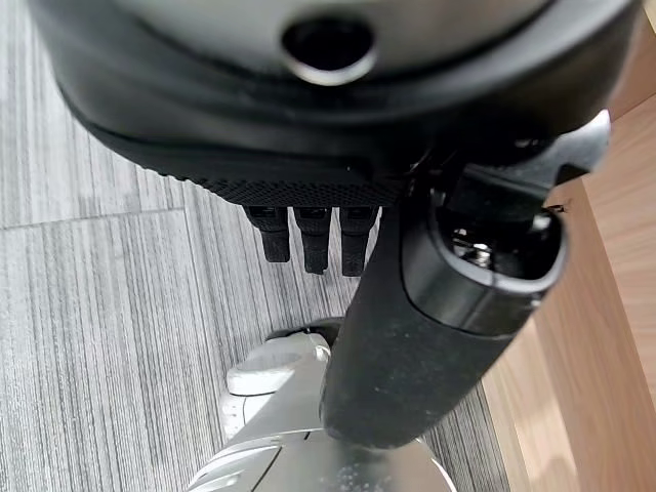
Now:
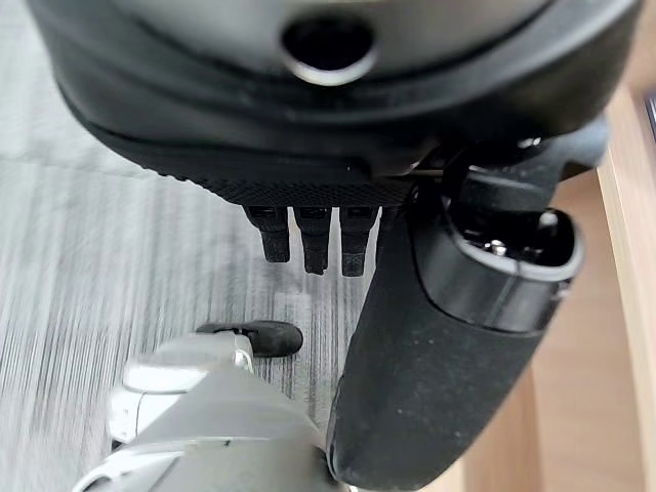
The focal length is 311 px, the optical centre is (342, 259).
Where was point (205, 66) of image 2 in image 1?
on the gripper
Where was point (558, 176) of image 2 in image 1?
on the gripper
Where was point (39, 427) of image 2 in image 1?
[159, 457]
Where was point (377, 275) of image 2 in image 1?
on the gripper
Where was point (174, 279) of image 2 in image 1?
[230, 292]
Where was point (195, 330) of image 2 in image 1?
[265, 335]
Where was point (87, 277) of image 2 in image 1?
[152, 313]
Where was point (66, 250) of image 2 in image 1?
[124, 294]
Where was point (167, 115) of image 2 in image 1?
on the gripper
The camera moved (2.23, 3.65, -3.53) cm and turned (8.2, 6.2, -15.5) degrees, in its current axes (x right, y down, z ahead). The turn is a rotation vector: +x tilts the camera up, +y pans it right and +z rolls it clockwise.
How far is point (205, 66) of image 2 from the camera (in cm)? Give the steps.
Match in image 1: it moves with the camera, so can't triangulate
Depth ~ 4.3 cm
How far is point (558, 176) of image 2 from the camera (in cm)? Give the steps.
Match in image 1: it moves with the camera, so can't triangulate
Depth ~ 5.2 cm
